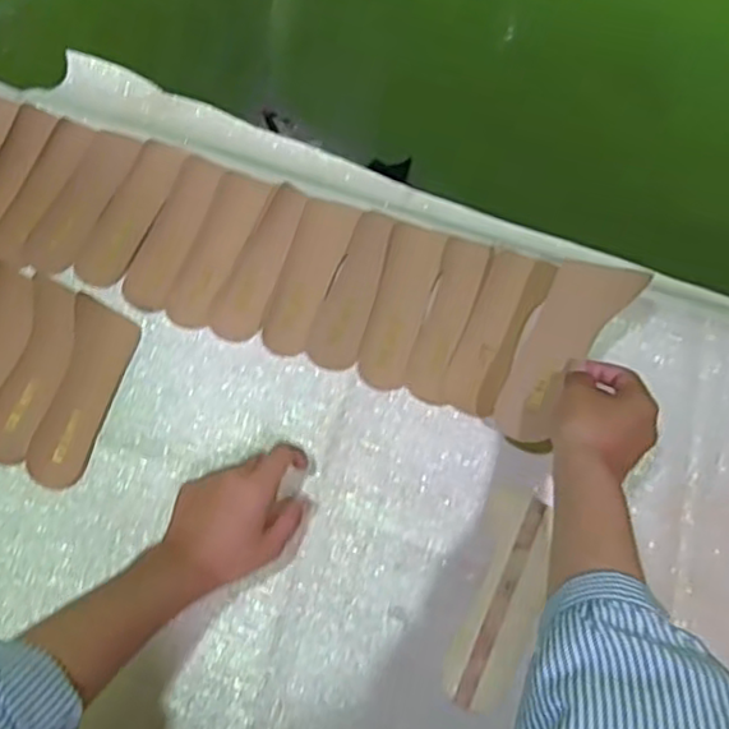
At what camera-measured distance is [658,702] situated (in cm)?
39.0

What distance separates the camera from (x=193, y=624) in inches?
21.54

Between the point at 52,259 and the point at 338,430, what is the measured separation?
0.275 meters

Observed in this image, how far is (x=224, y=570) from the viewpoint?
1.683 feet

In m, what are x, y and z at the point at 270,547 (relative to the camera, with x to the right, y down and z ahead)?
(-0.067, 0.124, 0.537)

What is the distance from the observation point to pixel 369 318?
0.656m

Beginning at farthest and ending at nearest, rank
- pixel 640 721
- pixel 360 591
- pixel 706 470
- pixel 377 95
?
pixel 377 95
pixel 706 470
pixel 360 591
pixel 640 721

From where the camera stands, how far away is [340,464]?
60.9cm

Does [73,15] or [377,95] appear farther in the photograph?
[377,95]

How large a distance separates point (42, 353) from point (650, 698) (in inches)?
18.14

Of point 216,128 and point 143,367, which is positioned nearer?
point 143,367

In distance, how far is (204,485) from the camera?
0.540 metres

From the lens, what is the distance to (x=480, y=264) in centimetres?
68.1

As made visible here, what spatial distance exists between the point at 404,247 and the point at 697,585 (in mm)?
332

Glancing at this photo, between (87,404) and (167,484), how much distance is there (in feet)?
0.294

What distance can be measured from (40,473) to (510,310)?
396 millimetres

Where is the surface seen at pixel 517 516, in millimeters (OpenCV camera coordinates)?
(106, 109, 607)

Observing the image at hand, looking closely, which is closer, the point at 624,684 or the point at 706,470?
the point at 624,684

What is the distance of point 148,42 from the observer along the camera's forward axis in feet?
3.541

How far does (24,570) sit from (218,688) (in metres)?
0.161

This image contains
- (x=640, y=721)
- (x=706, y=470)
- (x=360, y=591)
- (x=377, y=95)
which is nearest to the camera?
(x=640, y=721)

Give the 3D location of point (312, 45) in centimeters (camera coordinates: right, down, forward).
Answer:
(-9.7, -56.7, 138.0)

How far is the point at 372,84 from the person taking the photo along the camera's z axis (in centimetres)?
138.3
